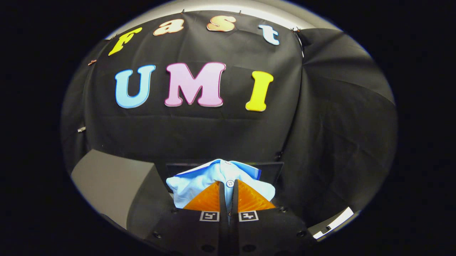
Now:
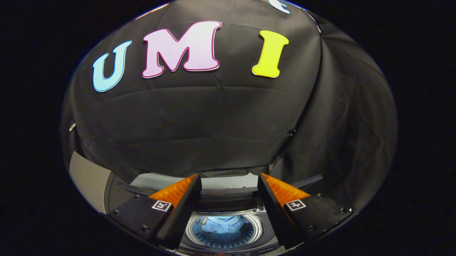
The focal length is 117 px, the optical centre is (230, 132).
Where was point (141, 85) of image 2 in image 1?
[162, 110]
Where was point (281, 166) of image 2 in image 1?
[273, 183]
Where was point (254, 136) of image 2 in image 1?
[247, 157]
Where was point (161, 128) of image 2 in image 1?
[173, 147]
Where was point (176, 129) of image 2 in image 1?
[186, 149]
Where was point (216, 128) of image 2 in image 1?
[218, 150]
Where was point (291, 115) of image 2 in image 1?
[277, 139]
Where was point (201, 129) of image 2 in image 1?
[206, 150]
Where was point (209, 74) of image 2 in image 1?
[215, 109]
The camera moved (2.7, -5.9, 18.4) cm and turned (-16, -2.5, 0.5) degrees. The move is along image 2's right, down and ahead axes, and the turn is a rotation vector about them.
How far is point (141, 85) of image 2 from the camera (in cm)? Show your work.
Match in image 1: (162, 110)
Lens distortion: too large to triangulate
Depth ≈ 37.9 cm
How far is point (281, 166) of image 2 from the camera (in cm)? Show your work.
Match in image 1: (273, 183)
Lens distortion: too large to triangulate
Depth ≈ 92.1 cm
